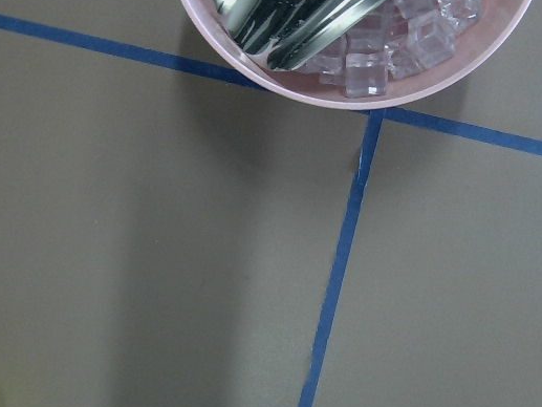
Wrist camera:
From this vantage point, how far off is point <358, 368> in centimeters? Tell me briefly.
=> Roughly 35.6 centimetres from the viewpoint.
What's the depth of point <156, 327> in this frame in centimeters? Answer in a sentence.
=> The depth is 36.4 centimetres.
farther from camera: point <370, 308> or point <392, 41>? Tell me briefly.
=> Farther: point <370, 308>
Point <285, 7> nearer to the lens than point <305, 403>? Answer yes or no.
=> Yes.
